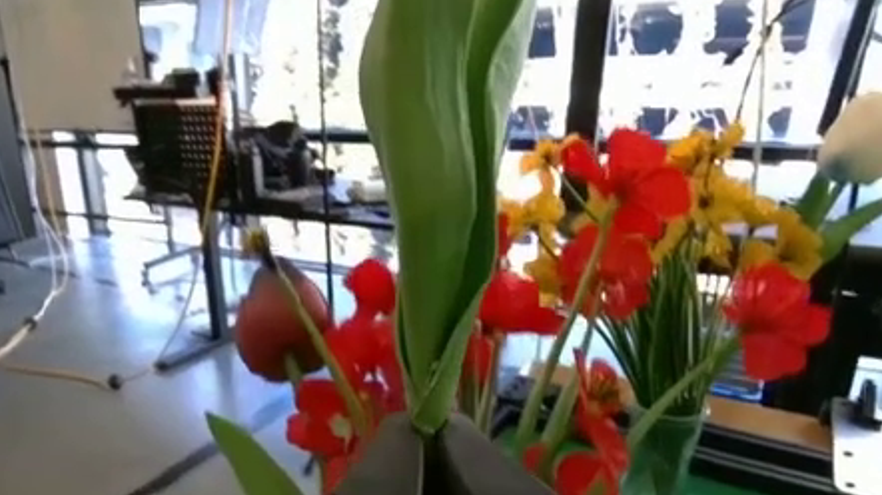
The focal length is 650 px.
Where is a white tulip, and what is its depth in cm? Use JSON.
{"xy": [875, 130], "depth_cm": 30.7}
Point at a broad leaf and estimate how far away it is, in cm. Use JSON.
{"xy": [845, 226], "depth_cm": 33.0}
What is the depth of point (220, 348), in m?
3.065
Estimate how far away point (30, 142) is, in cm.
406.5
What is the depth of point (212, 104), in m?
2.112
